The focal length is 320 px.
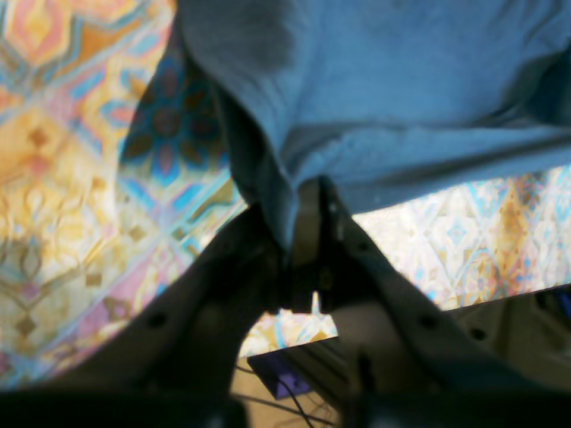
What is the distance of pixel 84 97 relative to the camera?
0.172m

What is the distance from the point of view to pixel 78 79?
0.560 feet

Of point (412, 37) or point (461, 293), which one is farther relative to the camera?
point (461, 293)

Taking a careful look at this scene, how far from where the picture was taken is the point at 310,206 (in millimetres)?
101

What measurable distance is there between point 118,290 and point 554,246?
622mm

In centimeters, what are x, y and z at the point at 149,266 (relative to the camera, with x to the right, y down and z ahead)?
(-7.9, 3.0, 19.1)

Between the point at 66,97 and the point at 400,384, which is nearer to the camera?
the point at 400,384

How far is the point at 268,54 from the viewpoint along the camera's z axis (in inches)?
6.91

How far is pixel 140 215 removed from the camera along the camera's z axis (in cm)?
18.8

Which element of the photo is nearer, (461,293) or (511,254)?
(461,293)

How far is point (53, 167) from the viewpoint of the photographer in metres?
0.167

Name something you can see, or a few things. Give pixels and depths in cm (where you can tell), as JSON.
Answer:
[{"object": "t-shirt", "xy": [389, 88]}, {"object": "patterned table", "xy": [33, 179], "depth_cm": 16.3}]

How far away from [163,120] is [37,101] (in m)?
0.058

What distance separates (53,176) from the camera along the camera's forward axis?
167mm

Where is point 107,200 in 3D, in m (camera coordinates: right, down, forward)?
(-0.096, -0.007, 0.179)

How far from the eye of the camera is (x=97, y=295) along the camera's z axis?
0.178m

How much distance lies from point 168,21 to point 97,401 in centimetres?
20.8

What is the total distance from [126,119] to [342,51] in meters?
0.149
